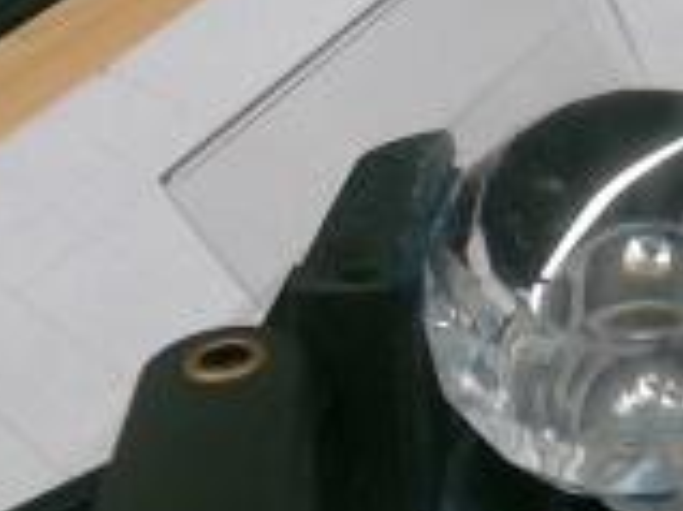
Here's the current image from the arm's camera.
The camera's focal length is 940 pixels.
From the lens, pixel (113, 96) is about 40 centimetres away.
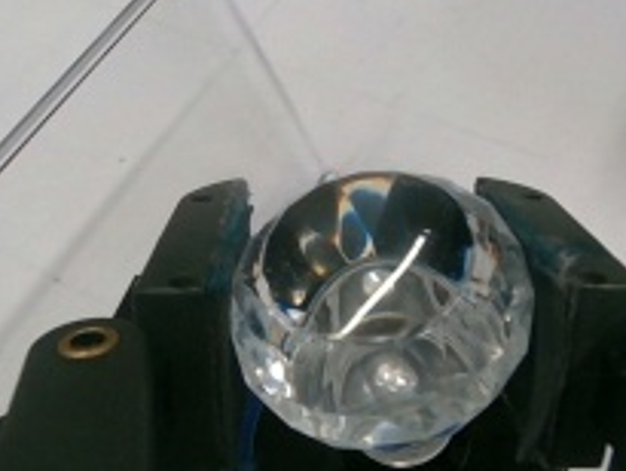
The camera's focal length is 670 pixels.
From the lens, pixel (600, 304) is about 8 centimetres away.
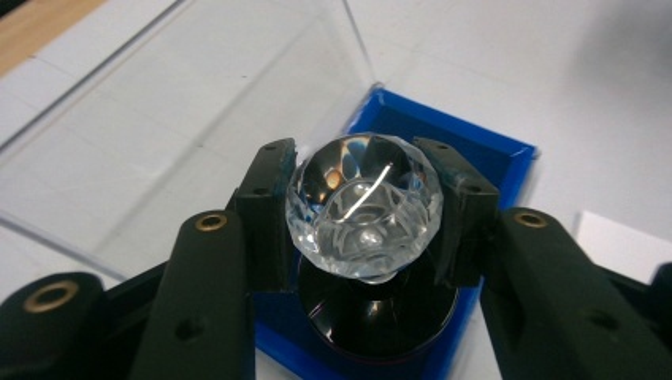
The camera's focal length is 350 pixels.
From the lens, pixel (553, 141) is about 18 centimetres away.
